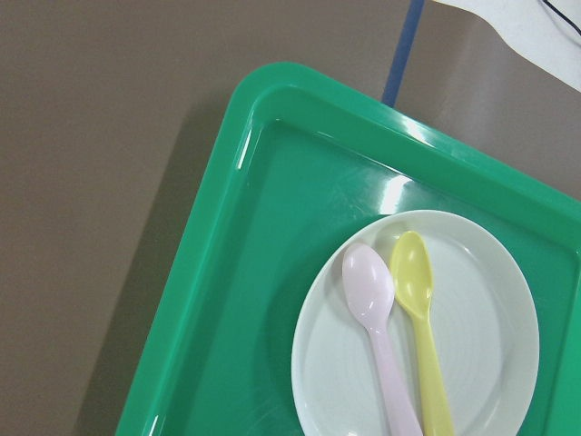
### Please tell me whether the point at 152,44 or the point at 421,197 is farther from the camera. Format: JSON
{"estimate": "point at 421,197"}

